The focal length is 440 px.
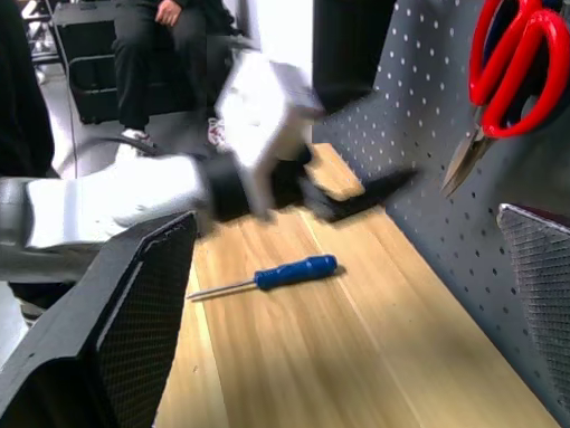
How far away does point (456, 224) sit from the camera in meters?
0.43

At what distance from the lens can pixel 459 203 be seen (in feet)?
1.39

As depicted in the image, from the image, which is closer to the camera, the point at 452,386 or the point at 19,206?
the point at 19,206

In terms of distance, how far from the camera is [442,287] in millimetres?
445

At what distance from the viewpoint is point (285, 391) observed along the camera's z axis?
14.45 inches

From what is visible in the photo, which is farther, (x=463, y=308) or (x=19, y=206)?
(x=463, y=308)

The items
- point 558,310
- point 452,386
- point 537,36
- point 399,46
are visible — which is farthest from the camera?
point 399,46

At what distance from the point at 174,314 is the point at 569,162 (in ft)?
0.96

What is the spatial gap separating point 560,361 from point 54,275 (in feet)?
0.92

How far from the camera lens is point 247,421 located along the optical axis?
34.9 centimetres

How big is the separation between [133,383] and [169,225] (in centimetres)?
3.1

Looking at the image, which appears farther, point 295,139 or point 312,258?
point 312,258

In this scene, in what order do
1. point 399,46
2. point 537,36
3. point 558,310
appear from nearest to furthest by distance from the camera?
1. point 558,310
2. point 537,36
3. point 399,46

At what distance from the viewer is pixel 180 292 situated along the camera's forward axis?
92mm

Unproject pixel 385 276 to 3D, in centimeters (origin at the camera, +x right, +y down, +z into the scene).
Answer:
(10.5, 6.5, 46.2)

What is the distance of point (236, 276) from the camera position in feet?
1.55

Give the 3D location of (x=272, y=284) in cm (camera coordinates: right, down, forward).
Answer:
(-1.3, 7.2, 45.7)

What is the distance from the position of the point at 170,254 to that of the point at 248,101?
0.17 metres

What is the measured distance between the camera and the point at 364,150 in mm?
607

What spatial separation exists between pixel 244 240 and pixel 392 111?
0.756 ft

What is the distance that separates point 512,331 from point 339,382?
16.6 cm

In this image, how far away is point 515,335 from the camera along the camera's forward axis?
15.35 inches

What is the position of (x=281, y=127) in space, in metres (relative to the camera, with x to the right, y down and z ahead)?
(-0.002, -0.045, 0.228)
